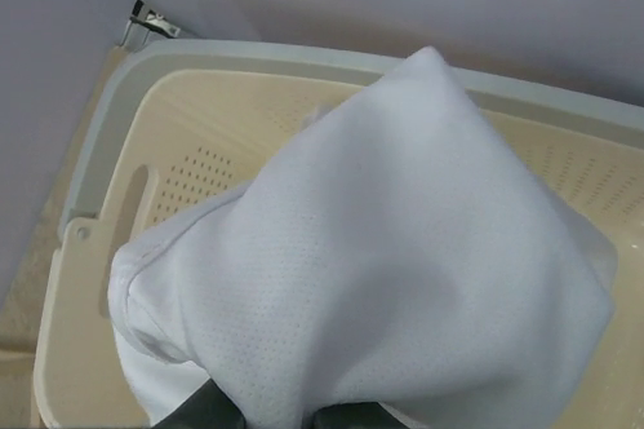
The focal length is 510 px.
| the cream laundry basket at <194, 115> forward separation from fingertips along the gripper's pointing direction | 23.7cm |
